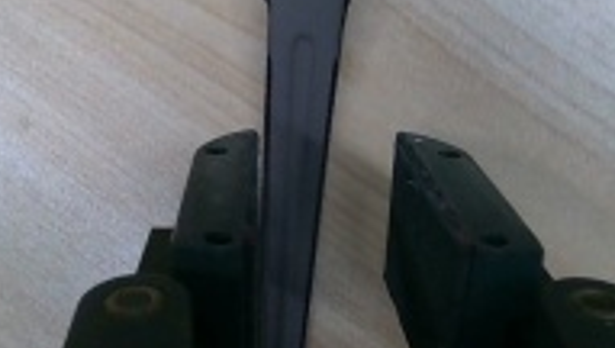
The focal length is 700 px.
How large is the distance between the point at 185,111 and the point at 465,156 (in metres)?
0.049

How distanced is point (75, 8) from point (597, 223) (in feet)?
0.310

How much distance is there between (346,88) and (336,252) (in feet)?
0.091

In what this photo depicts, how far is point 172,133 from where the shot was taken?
0.118m

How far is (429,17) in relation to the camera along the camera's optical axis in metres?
0.116

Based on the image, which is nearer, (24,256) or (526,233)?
(526,233)

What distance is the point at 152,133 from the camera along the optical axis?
4.65 inches

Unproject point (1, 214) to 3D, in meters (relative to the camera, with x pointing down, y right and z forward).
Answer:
(0.007, -0.054, 0.119)

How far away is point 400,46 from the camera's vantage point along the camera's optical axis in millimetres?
117

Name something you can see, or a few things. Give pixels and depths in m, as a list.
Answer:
- dark hair clip [301,120]: 0.108 m

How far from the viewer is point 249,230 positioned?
7.6 cm

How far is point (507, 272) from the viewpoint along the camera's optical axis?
0.240 feet

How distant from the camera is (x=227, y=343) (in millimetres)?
74

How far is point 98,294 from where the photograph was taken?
2.75 inches

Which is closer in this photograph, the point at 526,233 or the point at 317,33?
the point at 526,233

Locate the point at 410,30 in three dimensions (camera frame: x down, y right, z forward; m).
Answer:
(-0.024, 0.017, 0.116)

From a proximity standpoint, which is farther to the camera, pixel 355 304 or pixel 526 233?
pixel 355 304

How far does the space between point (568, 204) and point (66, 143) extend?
0.280ft
